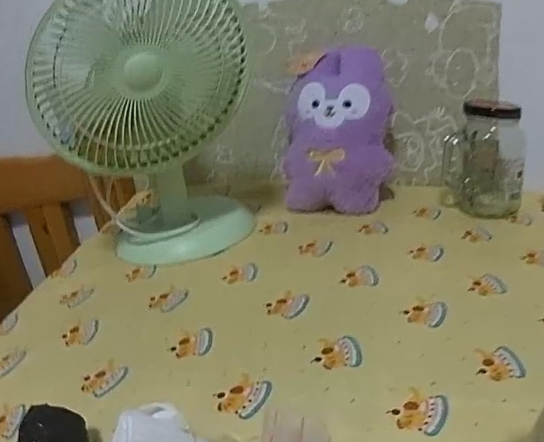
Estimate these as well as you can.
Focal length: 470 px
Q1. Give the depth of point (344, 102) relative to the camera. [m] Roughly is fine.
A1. About 0.58 m.

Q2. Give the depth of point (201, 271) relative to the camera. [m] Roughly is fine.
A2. About 0.49 m.

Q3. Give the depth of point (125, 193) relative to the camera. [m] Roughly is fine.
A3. About 0.76 m.

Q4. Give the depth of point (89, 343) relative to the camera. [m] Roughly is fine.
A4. About 0.39 m.

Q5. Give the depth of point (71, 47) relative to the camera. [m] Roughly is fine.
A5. About 0.39 m.

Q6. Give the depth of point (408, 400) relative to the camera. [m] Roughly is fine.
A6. About 0.28 m.

